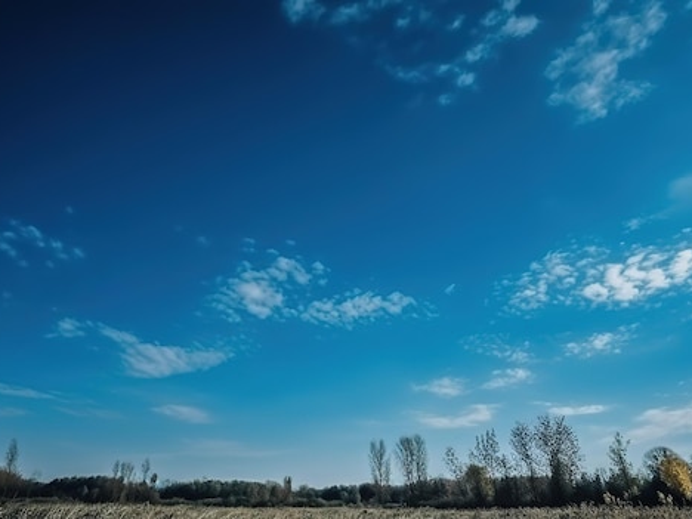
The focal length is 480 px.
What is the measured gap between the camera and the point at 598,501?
46.6m

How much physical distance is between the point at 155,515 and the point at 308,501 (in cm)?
6691

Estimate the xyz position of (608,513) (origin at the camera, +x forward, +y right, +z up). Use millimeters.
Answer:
(18502, 10020, -9677)

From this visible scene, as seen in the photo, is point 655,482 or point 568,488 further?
point 568,488

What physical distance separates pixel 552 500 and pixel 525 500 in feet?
13.9

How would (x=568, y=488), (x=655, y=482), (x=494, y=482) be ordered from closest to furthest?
(x=655, y=482), (x=568, y=488), (x=494, y=482)

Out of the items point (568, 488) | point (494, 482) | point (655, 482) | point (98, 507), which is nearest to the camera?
point (98, 507)

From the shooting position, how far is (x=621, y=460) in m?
54.9

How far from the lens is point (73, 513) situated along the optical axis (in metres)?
10.7

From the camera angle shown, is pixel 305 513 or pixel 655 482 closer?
pixel 305 513

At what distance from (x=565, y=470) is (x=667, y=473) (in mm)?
12285

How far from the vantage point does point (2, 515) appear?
897 cm

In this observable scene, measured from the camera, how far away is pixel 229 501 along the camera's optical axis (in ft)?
244

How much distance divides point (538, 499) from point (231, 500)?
4660cm

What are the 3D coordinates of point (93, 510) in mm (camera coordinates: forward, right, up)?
(12011, -6249, -6209)

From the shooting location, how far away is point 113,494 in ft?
258

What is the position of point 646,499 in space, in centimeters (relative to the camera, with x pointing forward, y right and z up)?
(4467, 2773, -2200)

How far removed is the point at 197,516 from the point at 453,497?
63663 millimetres

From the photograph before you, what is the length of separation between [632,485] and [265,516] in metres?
45.4

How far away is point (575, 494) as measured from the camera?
174 feet

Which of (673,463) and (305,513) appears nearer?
(305,513)

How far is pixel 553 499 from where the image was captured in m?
54.6

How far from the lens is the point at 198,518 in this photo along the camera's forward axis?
13489mm
